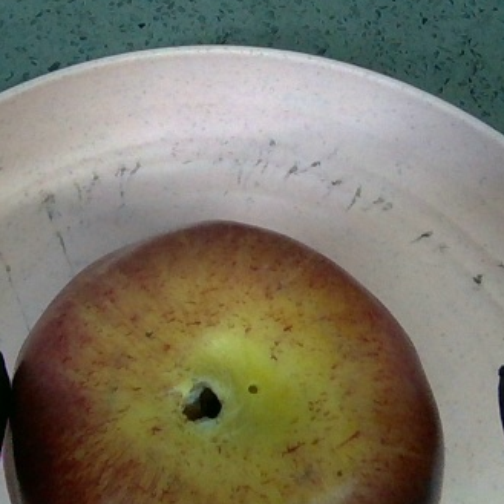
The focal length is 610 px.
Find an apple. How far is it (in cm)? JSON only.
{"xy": [227, 443], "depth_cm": 8.2}
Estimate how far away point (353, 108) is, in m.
0.162
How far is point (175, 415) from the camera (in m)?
0.084
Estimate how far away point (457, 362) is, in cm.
15.8
